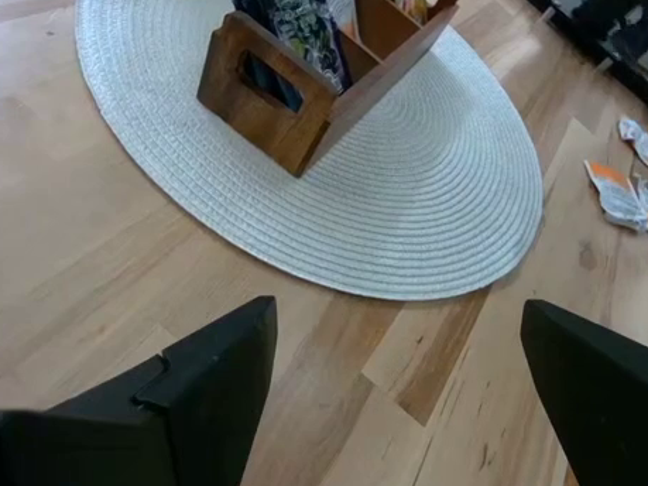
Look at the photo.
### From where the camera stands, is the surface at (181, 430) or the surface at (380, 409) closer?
the surface at (181, 430)

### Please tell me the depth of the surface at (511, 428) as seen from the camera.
Roughly 25.2 centimetres from the viewpoint.

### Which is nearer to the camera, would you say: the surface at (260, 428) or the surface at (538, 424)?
It's the surface at (260, 428).

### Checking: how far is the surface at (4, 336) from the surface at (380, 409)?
Straight line: 16.5 centimetres.

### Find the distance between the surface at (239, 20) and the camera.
The camera is 23.7 centimetres from the surface at (239, 20).

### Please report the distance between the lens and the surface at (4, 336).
The depth is 18.9 centimetres.

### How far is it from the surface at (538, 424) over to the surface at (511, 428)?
Close to 2.1 centimetres.

